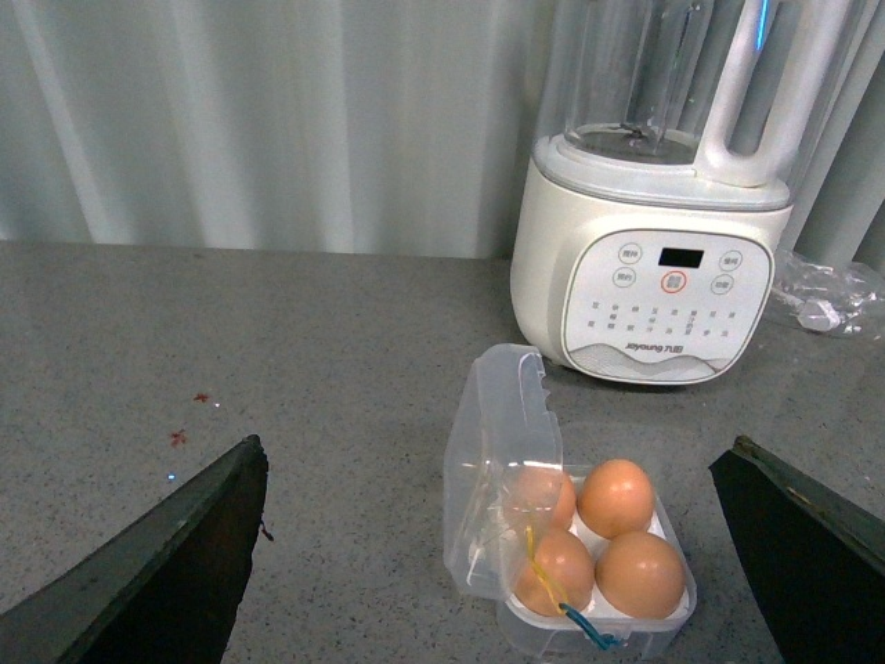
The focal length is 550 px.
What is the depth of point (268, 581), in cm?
31.6
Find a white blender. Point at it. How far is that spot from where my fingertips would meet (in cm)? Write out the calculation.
Where the fingertips would meet: pixel (489, 457), depth ≈ 10.2 cm
White blender: pixel (678, 107), depth ≈ 46.3 cm
Forward = object depth - fingertip depth = 46.3 - 10.2 = 36.1 cm
Right of the fingertips ≈ 19.1 cm
Down from the fingertips ≈ -21.9 cm
Distance = √(forward² + right² + down²) = √(36.1² + 19.1² + (-21.9)²) = 46.3 cm
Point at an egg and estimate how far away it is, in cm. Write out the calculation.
Position in the image: (640, 573)
Edge pixels: (623, 612), (660, 538)
Apparent size = √((660 - 623)² + (612 - 538)²) = 83 px
True size ≈ 4.2 cm
Depth = focal length · true size / apparent size = 550 · 4.2 / 83 = 27.8 cm
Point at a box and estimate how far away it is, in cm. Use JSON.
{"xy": [505, 432], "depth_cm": 23.1}
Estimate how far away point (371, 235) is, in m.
0.695
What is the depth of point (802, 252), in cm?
68.7
